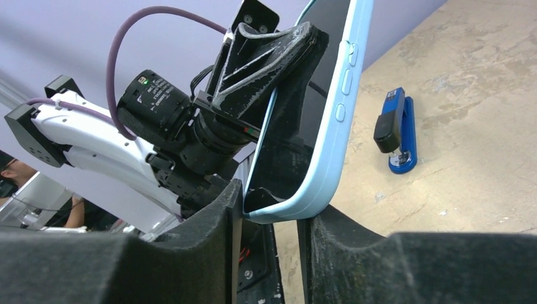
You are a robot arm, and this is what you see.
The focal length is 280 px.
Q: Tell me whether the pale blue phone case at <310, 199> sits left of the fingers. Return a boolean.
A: false
